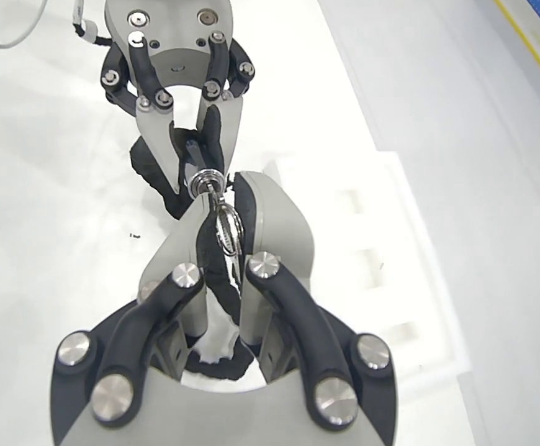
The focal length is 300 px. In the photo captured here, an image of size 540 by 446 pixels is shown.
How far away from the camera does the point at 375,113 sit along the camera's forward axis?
4.675 feet

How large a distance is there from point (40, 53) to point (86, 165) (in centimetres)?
19.1

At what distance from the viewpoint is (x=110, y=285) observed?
1.049ft

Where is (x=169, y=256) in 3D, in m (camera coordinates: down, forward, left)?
(0.011, 0.096, 0.034)

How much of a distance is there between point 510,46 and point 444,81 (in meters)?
0.996

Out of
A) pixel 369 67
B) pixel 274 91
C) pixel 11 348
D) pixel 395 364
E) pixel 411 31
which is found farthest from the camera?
pixel 411 31

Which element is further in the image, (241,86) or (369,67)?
(369,67)

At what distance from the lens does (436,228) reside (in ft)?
4.395

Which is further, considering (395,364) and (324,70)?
(324,70)

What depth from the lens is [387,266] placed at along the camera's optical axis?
417mm

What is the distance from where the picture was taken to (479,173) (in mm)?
1541

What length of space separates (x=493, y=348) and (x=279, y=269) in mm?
1548

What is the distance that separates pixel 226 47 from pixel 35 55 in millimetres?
378

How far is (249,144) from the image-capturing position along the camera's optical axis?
1.401ft

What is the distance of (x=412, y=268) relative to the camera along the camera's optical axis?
0.425 meters

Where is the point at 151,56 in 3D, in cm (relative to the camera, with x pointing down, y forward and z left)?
(-9.2, 14.8, 6.5)

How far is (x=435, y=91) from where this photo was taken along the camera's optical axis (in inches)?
64.06

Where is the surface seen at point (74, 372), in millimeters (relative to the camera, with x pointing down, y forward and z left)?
(33, 63, 43)

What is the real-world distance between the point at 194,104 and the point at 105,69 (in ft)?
0.926

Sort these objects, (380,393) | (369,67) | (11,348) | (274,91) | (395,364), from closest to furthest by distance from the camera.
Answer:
(380,393)
(11,348)
(395,364)
(274,91)
(369,67)

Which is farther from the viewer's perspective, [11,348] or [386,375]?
[11,348]

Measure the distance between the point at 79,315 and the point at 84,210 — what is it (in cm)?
11.8

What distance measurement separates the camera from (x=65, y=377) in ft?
0.204
